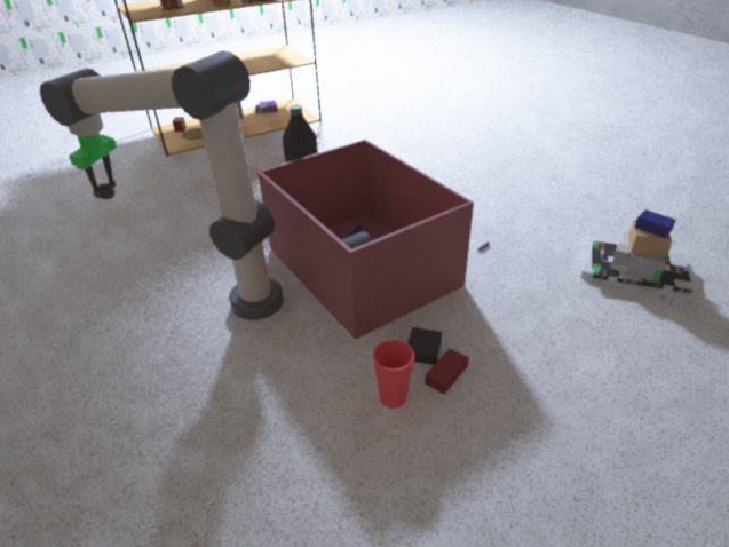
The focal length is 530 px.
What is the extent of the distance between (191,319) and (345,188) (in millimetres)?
514

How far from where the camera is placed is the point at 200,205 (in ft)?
5.095

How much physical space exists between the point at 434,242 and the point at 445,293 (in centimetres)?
16.3

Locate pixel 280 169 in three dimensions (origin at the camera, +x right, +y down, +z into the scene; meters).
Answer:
(-0.197, -0.244, 1.254)

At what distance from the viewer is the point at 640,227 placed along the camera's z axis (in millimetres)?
1148

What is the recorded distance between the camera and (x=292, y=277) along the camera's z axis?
126.7 centimetres

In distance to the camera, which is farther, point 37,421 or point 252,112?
point 252,112

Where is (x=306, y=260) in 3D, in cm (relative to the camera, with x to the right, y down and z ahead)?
(-12.8, -2.9, 117.0)

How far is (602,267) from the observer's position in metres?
1.210

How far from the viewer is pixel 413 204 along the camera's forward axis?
1.265m

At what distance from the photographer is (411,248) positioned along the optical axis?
1051mm

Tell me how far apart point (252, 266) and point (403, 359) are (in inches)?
14.70

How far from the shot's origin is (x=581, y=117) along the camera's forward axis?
1.984 m

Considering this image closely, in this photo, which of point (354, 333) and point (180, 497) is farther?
point (354, 333)

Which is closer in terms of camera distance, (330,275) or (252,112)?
(330,275)

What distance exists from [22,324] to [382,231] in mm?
862

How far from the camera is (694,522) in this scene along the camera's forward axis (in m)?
0.776

